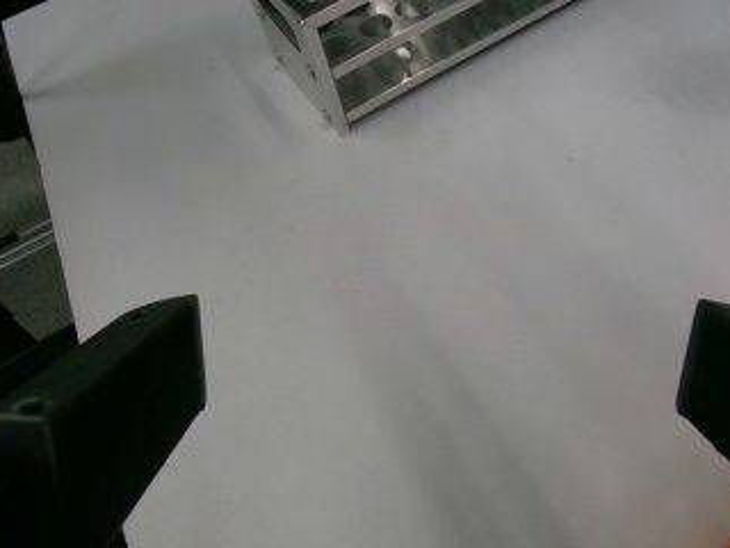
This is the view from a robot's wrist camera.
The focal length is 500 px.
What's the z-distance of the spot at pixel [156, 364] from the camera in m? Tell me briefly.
The spot at pixel [156, 364] appears at a camera distance of 0.080 m.
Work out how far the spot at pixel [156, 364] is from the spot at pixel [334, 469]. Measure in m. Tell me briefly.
Going straight from the spot at pixel [156, 364] to the spot at pixel [334, 469] covers 0.133 m.
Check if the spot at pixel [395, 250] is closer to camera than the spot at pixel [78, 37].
Yep
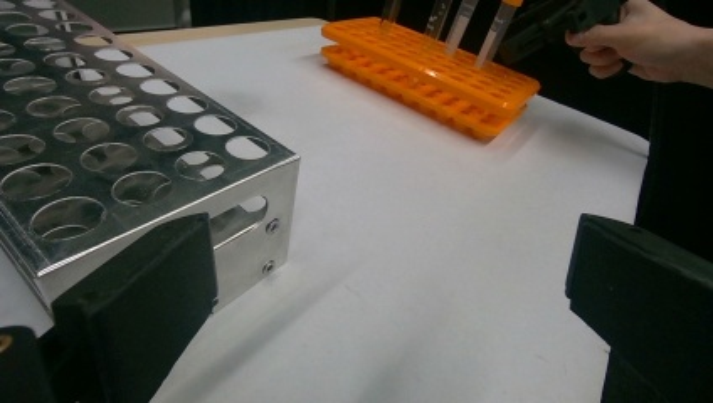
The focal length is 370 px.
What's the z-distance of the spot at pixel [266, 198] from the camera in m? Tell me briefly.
The spot at pixel [266, 198] appears at a camera distance of 0.165 m.
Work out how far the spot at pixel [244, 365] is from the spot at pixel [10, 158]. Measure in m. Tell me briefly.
Going straight from the spot at pixel [244, 365] to the spot at pixel [10, 158] covers 0.119 m.
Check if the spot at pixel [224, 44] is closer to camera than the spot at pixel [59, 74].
Nope
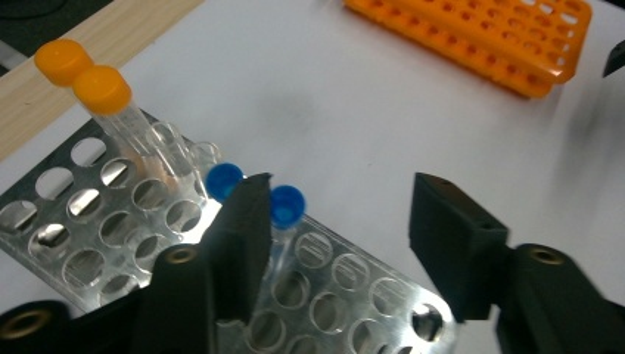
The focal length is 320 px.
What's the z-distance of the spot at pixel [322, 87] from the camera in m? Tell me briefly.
The spot at pixel [322, 87] appears at a camera distance of 0.314 m.
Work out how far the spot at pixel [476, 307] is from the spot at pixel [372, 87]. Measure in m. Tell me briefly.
Going straight from the spot at pixel [476, 307] to the spot at pixel [372, 87] covers 0.275 m.
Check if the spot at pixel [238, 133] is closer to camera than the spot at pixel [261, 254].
Nope
